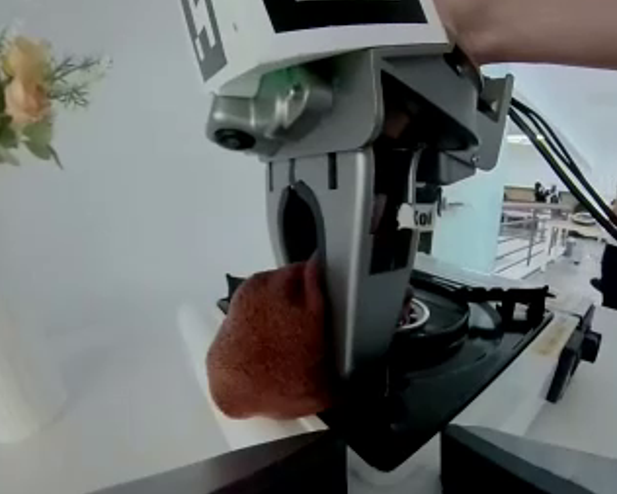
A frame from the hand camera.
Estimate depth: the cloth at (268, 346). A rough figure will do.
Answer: It's roughly 0.13 m from the lens.
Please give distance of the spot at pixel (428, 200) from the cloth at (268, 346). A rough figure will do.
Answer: Best guess: 0.48 m.
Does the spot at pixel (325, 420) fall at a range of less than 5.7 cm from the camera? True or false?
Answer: False
